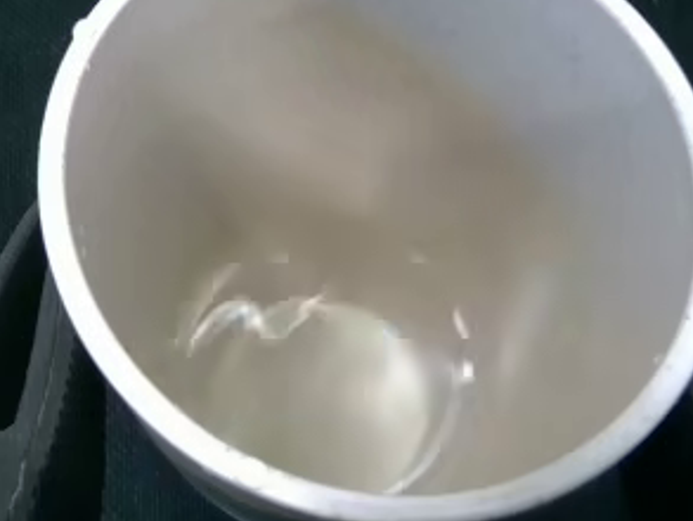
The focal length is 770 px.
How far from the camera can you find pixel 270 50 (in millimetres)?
112

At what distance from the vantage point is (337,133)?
0.425 ft

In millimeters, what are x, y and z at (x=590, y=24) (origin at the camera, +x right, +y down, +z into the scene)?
(30, -29, 97)

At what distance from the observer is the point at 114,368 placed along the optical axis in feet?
0.23

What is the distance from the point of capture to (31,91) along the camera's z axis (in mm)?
195

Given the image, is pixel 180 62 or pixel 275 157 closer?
pixel 180 62

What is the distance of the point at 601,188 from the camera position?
10.4 cm

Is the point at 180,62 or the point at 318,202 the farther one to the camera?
the point at 318,202

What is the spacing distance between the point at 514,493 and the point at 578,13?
0.198 feet

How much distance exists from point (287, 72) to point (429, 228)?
0.04 meters

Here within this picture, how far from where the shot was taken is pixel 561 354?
0.367ft

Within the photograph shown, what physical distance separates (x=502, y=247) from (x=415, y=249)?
0.02m

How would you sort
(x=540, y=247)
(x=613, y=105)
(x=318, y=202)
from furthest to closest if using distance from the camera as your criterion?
(x=318, y=202), (x=540, y=247), (x=613, y=105)

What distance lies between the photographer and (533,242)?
4.78 inches

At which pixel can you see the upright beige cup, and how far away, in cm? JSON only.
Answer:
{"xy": [384, 211], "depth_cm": 14.1}

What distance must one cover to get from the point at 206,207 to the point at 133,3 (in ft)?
0.16

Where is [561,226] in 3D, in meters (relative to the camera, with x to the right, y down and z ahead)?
(0.031, -0.005, 0.114)

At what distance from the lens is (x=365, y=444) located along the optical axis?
147mm
